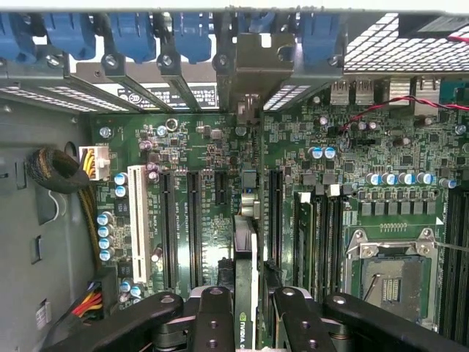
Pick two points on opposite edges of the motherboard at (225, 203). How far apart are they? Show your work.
Physical size: about 27.3 cm
Edges: (97, 194), (446, 219)
Size in the image = sqrt((446 - 97)^2 + (219 - 194)^2) = 350 px
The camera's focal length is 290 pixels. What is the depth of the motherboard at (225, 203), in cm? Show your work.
Distance from the camera = focal length * physical size / size in the image = 290 * 27.3 / 350 = 22.6 cm
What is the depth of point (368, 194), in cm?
22.3
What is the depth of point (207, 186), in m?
0.22
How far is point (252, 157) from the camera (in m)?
0.22
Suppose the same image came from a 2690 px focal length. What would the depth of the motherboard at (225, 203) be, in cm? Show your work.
Distance from the camera = focal length * physical size / size in the image = 2690 * 27.3 / 350 = 209.8 cm
